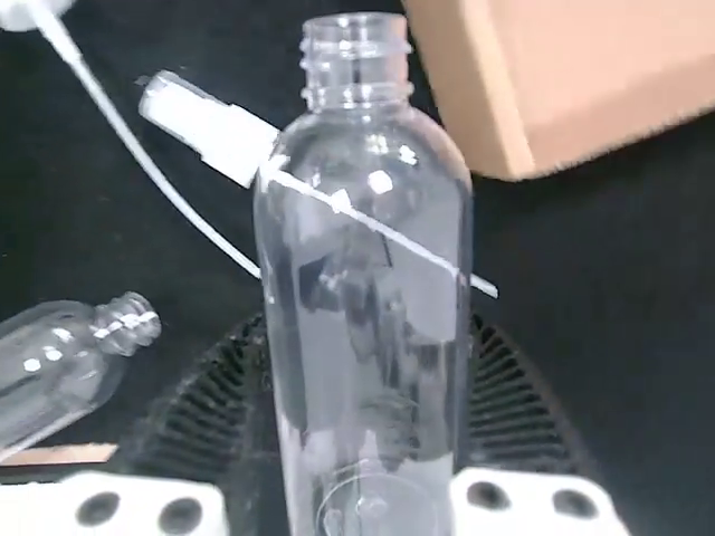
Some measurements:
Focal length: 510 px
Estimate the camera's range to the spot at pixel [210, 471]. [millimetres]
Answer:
108 millimetres
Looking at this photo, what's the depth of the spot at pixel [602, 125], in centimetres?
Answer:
17.5 centimetres
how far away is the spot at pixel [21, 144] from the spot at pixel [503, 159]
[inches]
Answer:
6.3 inches
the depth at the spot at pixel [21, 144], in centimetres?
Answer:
17.6 centimetres
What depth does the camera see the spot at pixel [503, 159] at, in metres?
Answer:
0.145 metres
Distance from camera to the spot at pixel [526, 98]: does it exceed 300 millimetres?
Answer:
no
